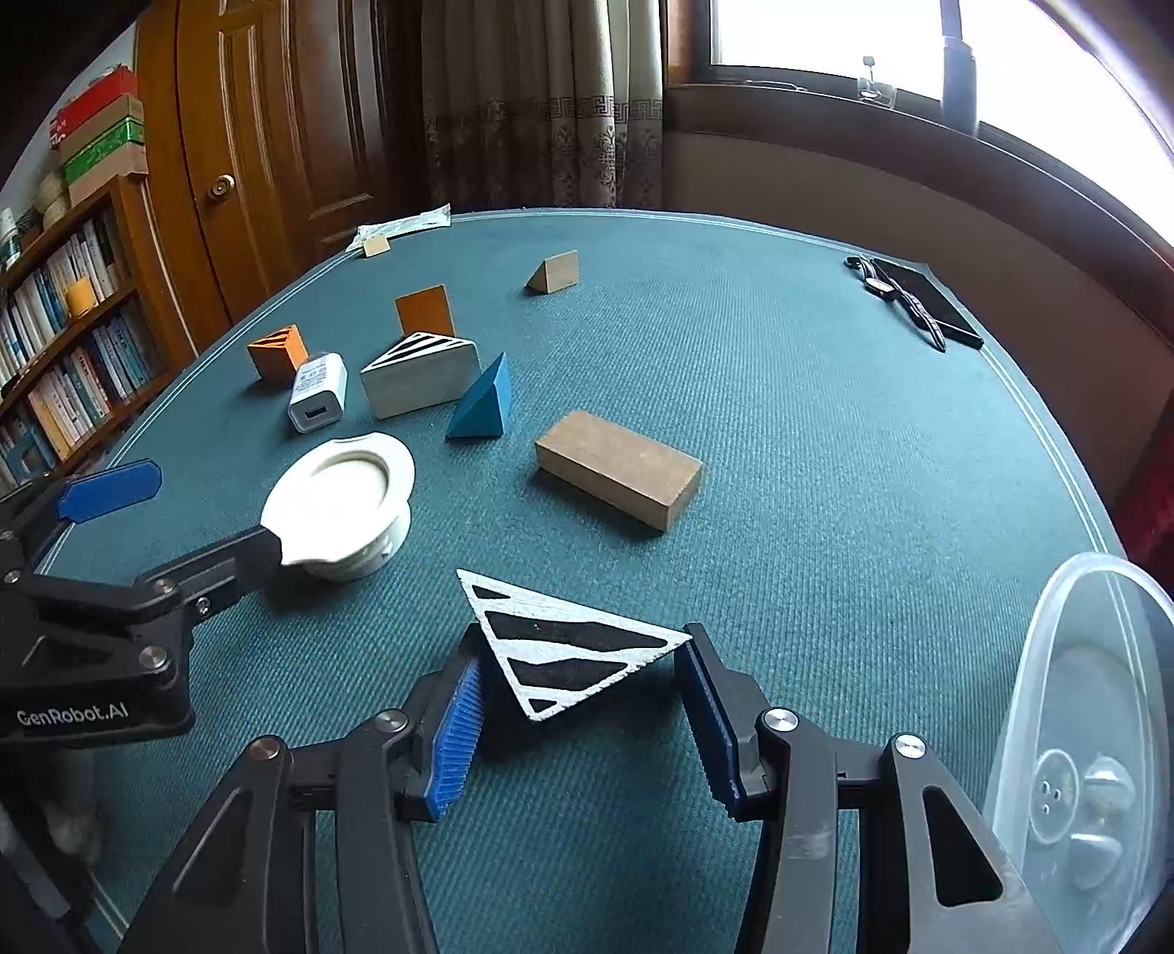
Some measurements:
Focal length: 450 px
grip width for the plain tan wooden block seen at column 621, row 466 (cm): 3.0
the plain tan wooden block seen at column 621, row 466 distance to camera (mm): 160
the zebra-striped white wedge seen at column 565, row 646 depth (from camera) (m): 0.096
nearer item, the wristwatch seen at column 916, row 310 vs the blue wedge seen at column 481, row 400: blue wedge
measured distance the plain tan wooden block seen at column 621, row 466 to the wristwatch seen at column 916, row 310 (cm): 31.4
